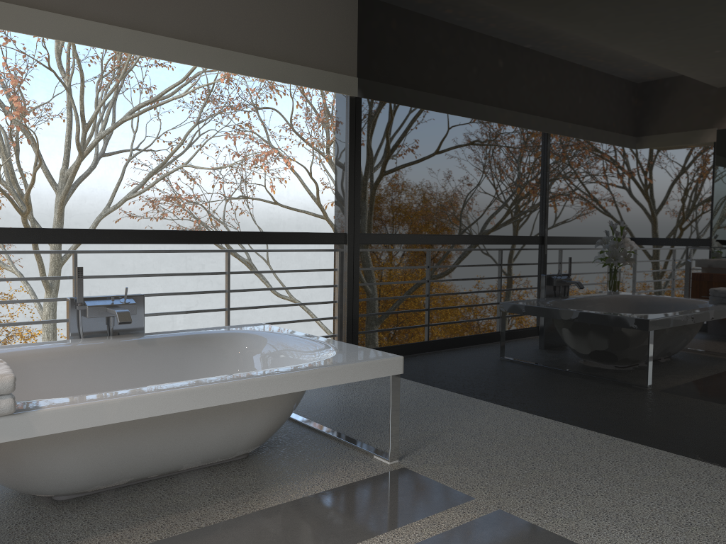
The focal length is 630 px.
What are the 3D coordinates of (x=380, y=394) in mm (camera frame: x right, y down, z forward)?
(117, 865, 4231)

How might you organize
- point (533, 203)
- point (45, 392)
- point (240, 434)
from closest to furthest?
point (240, 434) < point (45, 392) < point (533, 203)

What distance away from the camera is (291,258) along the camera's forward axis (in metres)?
6.75

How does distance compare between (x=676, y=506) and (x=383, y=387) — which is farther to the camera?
(x=383, y=387)

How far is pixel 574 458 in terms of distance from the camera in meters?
3.05

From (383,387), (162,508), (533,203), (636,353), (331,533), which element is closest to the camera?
(331,533)

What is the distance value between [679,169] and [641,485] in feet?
4.98

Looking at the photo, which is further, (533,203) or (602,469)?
(533,203)

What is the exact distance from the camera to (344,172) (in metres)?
9.63

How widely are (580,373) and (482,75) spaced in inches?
77.2

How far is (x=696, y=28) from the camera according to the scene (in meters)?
3.02

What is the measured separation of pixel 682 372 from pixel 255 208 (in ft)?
14.5

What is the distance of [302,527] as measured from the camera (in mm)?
2301

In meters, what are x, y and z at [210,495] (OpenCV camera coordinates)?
(-0.62, 0.94, 2.57)

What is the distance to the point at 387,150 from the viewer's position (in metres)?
4.80

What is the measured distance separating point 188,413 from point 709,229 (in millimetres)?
2517

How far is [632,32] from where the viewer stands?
327cm

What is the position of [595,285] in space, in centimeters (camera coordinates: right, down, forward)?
(128, 11, 346)

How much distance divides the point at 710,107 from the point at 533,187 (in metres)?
1.04

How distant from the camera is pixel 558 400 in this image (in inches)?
144

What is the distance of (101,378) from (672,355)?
9.40ft

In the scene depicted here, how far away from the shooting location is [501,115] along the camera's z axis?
3.94m

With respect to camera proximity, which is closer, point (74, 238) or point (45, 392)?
point (45, 392)
